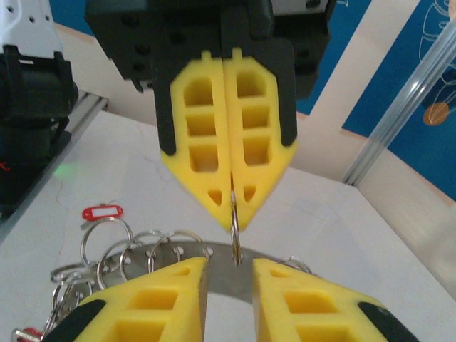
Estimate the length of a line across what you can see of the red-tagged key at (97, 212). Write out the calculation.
Real span ≈ 4.8 cm
Opposite edges: (82, 215), (122, 209)
Span in the image = √((122 − 82)² + (215 − 209)²) = 40 px
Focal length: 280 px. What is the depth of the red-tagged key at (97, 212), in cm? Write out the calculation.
Depth = focal length × real span / span in the image = 280 × 4.8 / 40 = 33.6 cm
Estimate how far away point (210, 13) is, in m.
0.107
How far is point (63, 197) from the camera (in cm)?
36.0
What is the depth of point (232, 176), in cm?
10.4
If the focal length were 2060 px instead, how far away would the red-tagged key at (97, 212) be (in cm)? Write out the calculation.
Depth = focal length × real span / span in the image = 2060 × 4.8 / 40 = 247.2 cm
